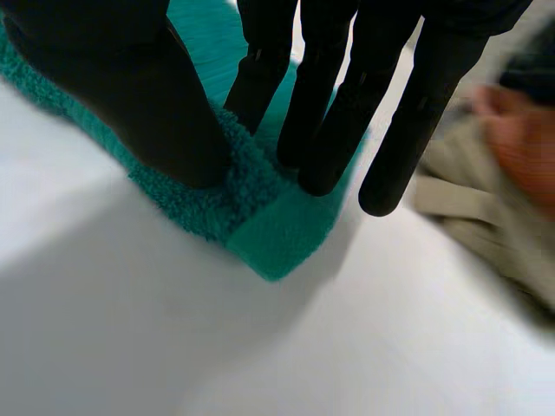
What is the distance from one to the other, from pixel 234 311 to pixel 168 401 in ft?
0.111

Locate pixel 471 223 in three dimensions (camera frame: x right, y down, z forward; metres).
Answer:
(0.123, 0.011, 0.212)

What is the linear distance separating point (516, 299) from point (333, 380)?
15.8 centimetres

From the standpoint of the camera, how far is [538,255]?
19.2 centimetres

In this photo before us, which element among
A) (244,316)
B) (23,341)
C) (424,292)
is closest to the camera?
(23,341)

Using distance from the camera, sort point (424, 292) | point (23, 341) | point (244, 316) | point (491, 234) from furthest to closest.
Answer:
point (491, 234), point (424, 292), point (244, 316), point (23, 341)

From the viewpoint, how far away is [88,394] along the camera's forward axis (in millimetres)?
85

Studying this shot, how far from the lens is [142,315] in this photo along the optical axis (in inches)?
4.04

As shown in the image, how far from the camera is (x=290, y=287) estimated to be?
135 mm

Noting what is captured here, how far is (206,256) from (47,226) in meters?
0.051

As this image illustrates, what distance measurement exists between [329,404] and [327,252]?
2.48 inches

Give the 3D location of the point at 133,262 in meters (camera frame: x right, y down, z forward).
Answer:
(-0.046, 0.019, 0.111)

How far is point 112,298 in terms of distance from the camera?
101mm

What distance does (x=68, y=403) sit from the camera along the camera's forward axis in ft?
0.270

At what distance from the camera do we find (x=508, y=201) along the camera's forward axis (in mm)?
197

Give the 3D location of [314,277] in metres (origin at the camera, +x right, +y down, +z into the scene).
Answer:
(0.017, 0.031, 0.144)

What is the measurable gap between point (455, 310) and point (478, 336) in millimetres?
16

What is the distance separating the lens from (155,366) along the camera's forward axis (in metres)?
0.096

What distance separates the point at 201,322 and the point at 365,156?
6.38 inches

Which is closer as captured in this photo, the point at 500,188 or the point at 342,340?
the point at 342,340

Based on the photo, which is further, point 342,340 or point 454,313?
point 454,313

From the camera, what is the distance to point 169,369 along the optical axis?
0.097m
